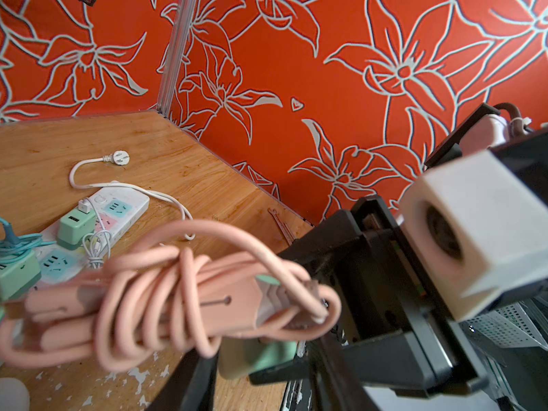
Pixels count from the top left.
How far does the camera sit from the surface at (403, 385)? Round it.
0.11 meters or so.
Where along the depth axis is the surface at (106, 86), counting from the camera? Round it.
Roughly 0.61 meters from the viewpoint.
The surface at (322, 93) to the surface at (500, 337), how far? Round it.
~0.88 meters
